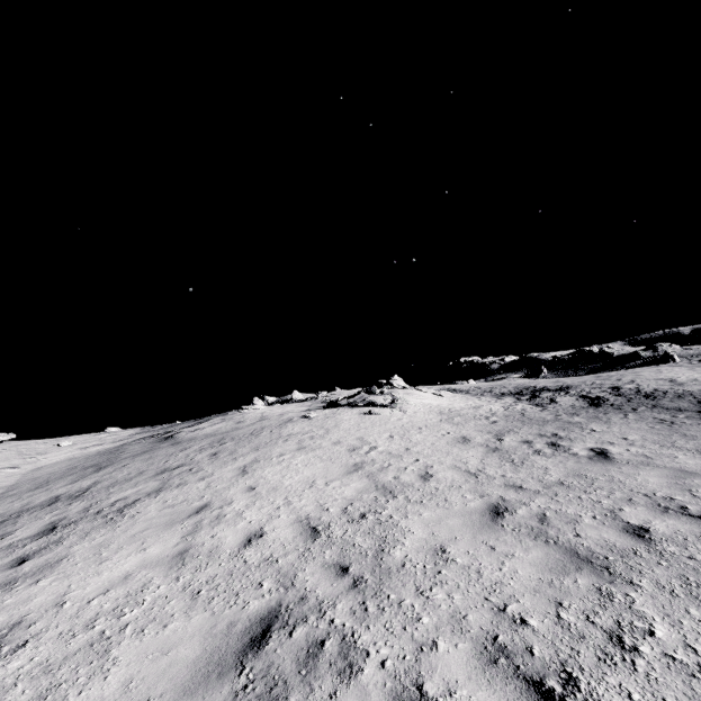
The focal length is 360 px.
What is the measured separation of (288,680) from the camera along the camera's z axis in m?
3.31

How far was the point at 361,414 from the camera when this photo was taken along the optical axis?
16.3 metres

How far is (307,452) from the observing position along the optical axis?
1112 centimetres

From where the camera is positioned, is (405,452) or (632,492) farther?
(405,452)

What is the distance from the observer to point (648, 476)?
683 centimetres

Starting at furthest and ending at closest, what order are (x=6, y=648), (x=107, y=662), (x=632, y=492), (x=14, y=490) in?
(x=14, y=490)
(x=632, y=492)
(x=6, y=648)
(x=107, y=662)

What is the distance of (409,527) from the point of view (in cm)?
604

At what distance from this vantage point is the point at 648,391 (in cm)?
1605

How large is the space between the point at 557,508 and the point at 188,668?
569 cm

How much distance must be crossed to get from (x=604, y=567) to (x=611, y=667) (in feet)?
5.27

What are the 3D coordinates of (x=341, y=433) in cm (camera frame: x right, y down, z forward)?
(-33, 313, 1320)

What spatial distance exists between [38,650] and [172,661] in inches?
70.2

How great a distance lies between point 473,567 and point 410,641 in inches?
58.4

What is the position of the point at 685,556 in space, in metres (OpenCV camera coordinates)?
(4.02, 2.49, 4.30)

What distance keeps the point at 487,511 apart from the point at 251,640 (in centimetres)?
424

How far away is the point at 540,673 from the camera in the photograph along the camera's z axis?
301 cm

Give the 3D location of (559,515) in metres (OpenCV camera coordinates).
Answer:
(3.36, 2.69, 5.77)

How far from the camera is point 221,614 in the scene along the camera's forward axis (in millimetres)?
4361

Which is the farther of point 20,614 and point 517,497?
point 517,497

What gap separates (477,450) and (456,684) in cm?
786

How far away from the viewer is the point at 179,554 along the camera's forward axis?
19.4 ft

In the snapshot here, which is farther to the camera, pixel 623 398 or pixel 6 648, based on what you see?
pixel 623 398

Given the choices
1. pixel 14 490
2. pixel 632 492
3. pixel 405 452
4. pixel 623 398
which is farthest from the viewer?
pixel 623 398
